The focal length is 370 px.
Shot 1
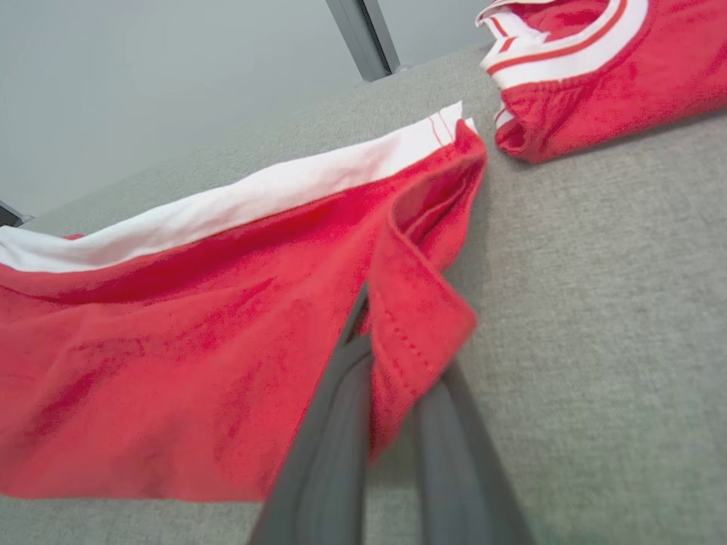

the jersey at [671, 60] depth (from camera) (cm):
13.7
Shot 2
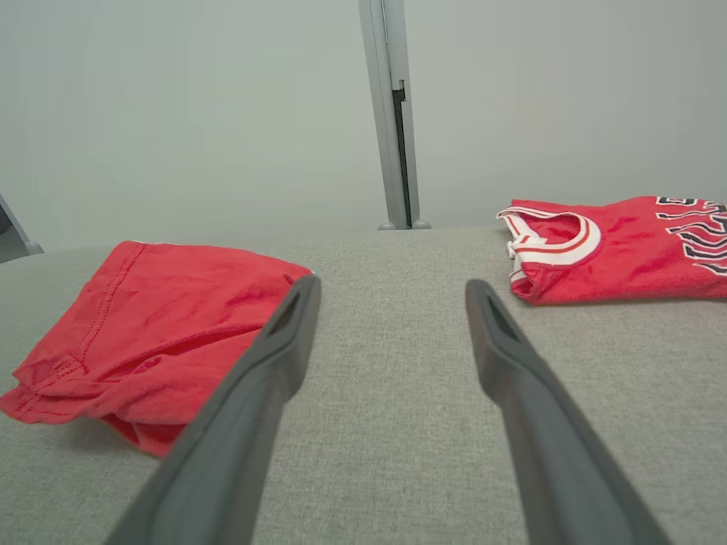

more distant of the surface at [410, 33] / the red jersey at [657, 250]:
surface at [410, 33]
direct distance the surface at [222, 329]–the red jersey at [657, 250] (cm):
32.8
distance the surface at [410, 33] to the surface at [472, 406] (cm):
58.7
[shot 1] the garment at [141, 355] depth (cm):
17.0
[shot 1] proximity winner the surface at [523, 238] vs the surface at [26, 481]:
surface at [523, 238]
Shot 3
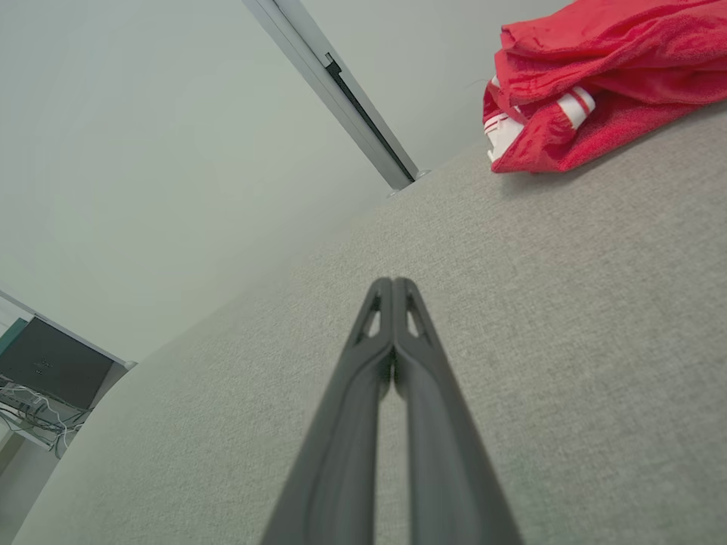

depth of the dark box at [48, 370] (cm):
189.0
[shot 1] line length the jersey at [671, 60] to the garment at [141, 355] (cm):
25.5
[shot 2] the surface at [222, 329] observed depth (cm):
23.7
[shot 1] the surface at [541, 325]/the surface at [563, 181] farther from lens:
surface at [563, 181]
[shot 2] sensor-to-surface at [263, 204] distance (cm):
79.7
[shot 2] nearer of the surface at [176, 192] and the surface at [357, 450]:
surface at [357, 450]
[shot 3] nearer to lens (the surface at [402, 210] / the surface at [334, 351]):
surface at [334, 351]
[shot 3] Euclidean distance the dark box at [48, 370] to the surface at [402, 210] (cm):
223.4
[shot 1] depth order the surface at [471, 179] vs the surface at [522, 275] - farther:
surface at [471, 179]
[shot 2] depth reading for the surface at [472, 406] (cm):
21.1
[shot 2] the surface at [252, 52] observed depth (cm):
64.6
